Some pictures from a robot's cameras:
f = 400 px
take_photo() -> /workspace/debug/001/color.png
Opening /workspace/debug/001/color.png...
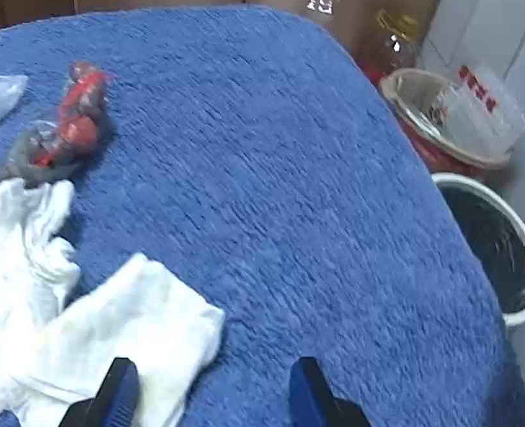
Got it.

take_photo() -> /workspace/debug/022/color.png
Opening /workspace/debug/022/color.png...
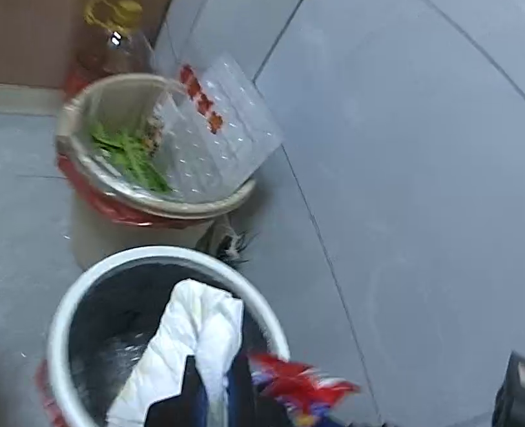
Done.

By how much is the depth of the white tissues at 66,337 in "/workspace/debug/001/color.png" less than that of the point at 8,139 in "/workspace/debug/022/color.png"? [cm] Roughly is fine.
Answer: 60 centimetres
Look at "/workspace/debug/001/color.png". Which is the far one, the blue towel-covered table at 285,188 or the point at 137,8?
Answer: The point at 137,8
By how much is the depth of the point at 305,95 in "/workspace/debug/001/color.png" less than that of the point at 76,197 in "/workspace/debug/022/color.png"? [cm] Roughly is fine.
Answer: 29 centimetres
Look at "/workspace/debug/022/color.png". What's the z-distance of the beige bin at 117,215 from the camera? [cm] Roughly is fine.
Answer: 44 centimetres
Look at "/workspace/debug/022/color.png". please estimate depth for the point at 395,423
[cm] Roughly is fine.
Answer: 36 centimetres
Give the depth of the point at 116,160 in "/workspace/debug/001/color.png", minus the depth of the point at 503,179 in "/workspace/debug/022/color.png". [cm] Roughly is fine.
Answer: -11 centimetres
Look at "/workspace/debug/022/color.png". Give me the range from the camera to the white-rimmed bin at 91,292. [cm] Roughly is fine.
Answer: 36 centimetres
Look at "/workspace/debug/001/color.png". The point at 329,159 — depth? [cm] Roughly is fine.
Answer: 21 centimetres
